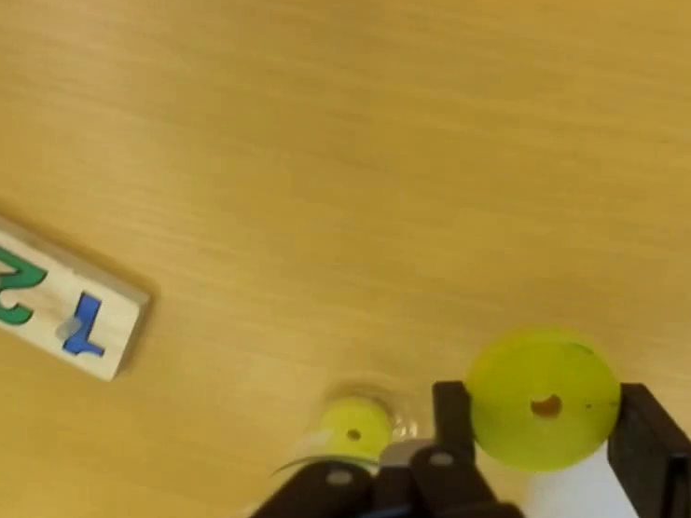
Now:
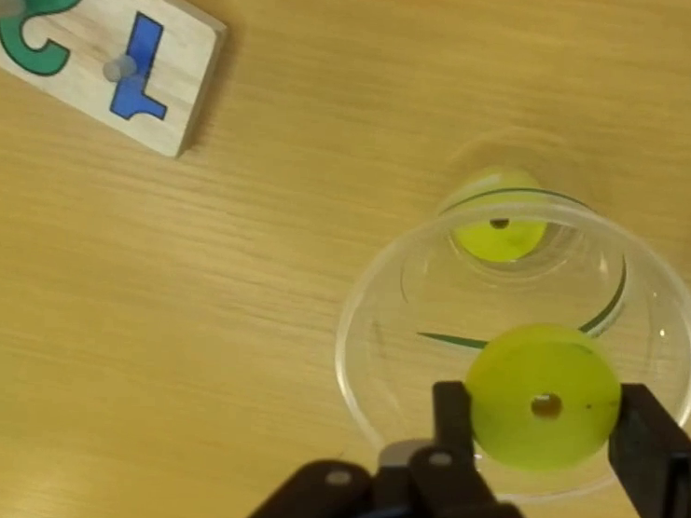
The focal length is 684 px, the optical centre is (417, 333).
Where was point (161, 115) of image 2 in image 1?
[100, 354]
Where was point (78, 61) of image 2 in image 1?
[39, 317]
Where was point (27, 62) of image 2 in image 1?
[2, 316]
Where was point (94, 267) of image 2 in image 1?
[51, 443]
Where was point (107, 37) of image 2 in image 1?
[60, 305]
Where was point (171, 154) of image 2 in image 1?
[107, 379]
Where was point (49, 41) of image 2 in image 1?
[18, 304]
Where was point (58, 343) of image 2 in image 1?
[21, 494]
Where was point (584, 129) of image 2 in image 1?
[412, 375]
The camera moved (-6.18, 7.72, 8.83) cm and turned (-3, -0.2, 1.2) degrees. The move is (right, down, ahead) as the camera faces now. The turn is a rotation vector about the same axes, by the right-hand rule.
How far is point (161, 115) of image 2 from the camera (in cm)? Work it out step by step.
Same point in image 1: (100, 354)
Lens distortion: small
With the camera's turn undone = (100, 354) rotated by (3, 0.2, -1.2) degrees = (103, 325)
Parallax in y = 325 − 115 = 210 px
Pixels from centre = 325 − 333 = -8 px
Depth = (focal length × move down − pixels from centre × move ahead) / parallax = (684 × 7.72 − (-8) × 8.83) / 210 = (5280.48 − (-70.64)) / 210 = 5351.12 / 210 = 25.5 cm
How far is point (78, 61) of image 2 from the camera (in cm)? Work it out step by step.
Same point in image 1: (39, 317)
Lens distortion: small
With the camera's turn undone = (39, 317) rotated by (3, 0.2, -1.2) degrees = (41, 289)
Parallax in y = 289 − 61 = 228 px
Pixels from centre = 289 − 333 = -44 px
Depth = (focal length × move down − pixels from centre × move ahead) / parallax = (684 × 7.72 − (-44) × 8.83) / 228 = (5280.48 − (-388.52)) / 228 = 5669 / 228 = 24.9 cm
